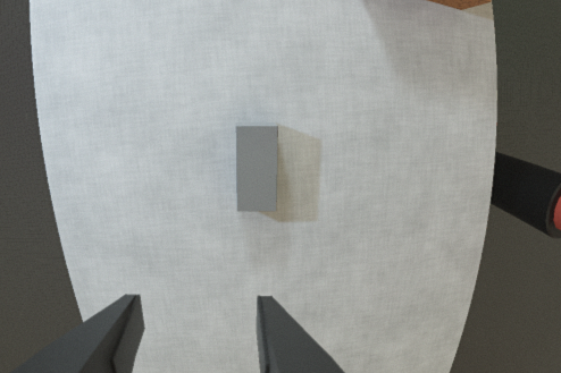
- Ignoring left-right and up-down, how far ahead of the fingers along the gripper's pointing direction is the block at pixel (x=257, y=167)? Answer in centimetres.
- 22.5 centimeters
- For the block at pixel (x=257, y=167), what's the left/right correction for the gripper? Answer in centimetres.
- 3.4 centimeters to the right
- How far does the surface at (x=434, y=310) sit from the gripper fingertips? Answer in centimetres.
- 42.8 centimeters
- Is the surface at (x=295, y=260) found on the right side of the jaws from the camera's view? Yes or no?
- Yes
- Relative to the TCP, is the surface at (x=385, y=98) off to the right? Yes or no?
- Yes
